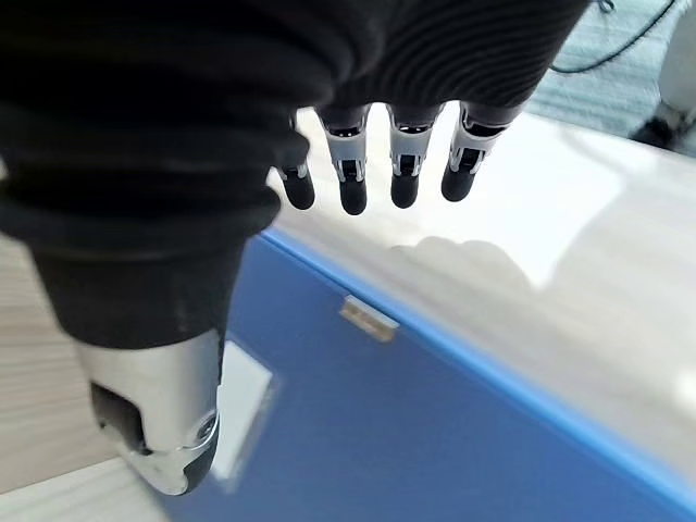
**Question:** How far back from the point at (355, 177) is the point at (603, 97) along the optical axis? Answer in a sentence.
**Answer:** The point at (603, 97) is more remote from the camera than the point at (355, 177) by 38.8 centimetres.

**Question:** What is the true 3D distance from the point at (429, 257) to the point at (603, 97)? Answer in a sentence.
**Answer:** The real-world distance between the point at (429, 257) and the point at (603, 97) is approximately 54.7 centimetres.

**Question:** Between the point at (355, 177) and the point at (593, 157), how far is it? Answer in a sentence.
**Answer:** The point at (593, 157) and the point at (355, 177) sit about 15.0 centimetres from each other.

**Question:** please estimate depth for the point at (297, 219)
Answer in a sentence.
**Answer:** The camera sees the point at (297, 219) at a depth of 29.3 centimetres.

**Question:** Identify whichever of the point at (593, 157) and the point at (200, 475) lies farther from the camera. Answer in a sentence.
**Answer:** Out of the point at (593, 157) and the point at (200, 475), the one further from the camera is the point at (593, 157).

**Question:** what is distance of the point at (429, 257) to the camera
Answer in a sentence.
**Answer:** From where the picture was taken, the point at (429, 257) is about 24.3 centimetres away.

